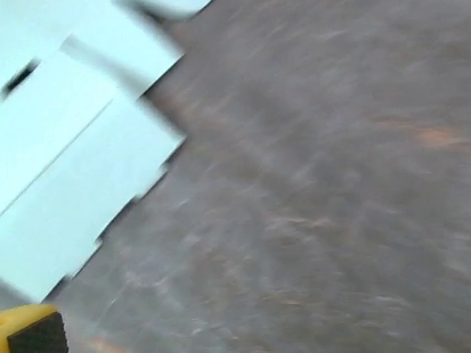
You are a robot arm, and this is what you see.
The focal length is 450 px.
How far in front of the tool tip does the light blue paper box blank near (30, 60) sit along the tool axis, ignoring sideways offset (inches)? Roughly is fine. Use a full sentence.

Looking down the gripper's axis, the fingertips are behind the light blue paper box blank near (30, 60) by 6 inches.

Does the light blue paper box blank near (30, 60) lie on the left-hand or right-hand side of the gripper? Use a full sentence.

The side of the gripper that the light blue paper box blank near (30, 60) is on is the left.

